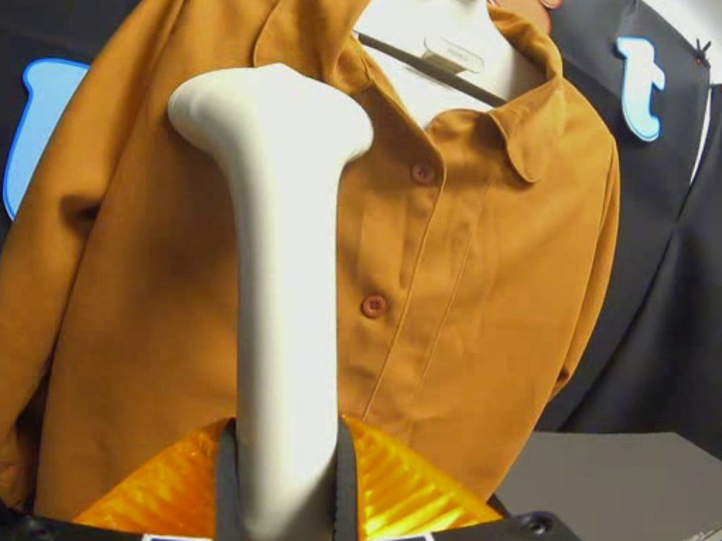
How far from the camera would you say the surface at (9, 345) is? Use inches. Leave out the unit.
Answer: 8.9
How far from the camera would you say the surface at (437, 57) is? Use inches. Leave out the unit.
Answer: 11.5
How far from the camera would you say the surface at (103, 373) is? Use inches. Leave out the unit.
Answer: 9.8
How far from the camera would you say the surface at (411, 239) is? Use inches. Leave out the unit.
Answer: 11.7
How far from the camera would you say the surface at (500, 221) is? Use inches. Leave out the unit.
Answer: 12.5
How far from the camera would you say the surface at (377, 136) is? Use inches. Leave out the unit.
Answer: 10.9
